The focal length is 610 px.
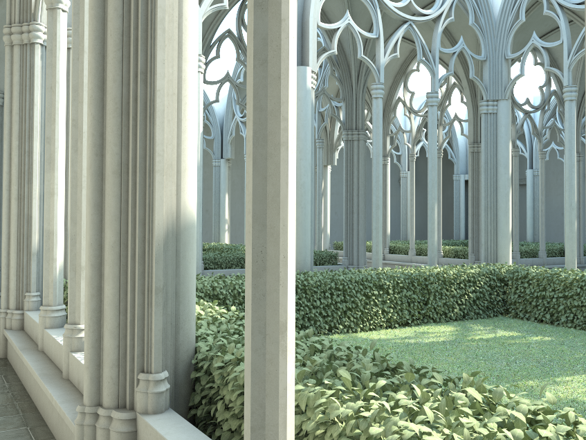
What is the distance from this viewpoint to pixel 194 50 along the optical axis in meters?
3.83

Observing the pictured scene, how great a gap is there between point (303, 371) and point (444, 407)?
0.71 metres

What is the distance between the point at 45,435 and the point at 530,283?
800cm

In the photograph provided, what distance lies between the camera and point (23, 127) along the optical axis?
7.48 meters

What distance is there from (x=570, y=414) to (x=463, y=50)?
33.6 feet

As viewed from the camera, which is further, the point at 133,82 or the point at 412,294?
the point at 412,294

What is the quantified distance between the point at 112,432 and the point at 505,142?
1009cm

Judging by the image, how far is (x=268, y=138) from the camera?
7.44 feet

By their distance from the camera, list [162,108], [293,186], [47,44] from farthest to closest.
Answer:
[47,44] → [162,108] → [293,186]

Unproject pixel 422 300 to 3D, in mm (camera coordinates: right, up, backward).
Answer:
(2097, -1300, -9949)

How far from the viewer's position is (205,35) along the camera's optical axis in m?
13.5

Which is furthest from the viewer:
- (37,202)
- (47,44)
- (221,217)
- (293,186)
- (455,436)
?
(221,217)

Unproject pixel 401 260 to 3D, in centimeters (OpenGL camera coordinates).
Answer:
(376, -139, -2123)

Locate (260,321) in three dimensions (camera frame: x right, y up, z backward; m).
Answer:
(-0.12, -0.37, -2.26)

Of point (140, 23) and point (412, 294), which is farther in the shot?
point (412, 294)

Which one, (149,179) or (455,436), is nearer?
(455,436)

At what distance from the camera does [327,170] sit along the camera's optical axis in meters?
25.4

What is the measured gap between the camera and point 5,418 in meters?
5.20

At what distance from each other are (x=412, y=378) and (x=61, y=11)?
17.5ft

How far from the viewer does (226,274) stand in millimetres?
14043

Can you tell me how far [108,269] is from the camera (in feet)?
11.6

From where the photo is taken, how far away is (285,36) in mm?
2255

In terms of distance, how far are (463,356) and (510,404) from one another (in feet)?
16.2
